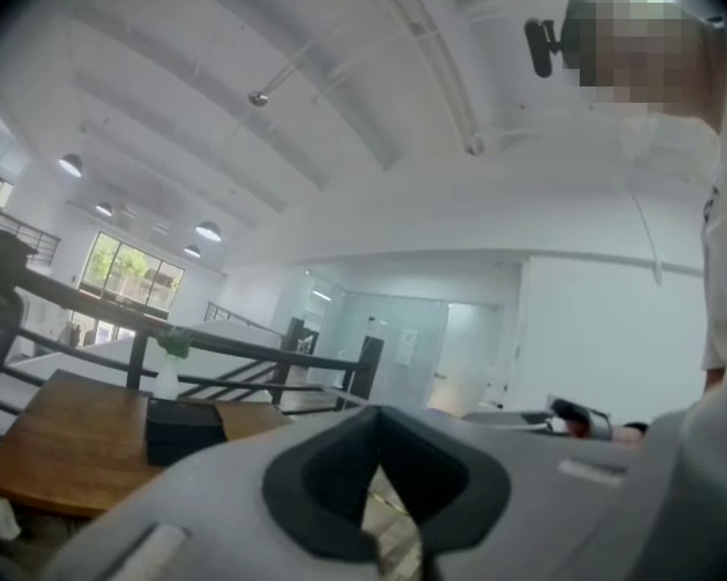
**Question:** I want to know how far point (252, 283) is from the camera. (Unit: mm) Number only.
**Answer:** 4861

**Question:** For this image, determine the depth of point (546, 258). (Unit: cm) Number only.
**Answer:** 128.1

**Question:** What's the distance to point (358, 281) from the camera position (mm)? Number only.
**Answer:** 4973

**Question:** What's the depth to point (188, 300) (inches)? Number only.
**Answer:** 211.9

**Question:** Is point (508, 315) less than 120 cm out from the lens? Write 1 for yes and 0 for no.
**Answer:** 0

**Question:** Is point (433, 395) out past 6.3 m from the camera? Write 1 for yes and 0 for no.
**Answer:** 0

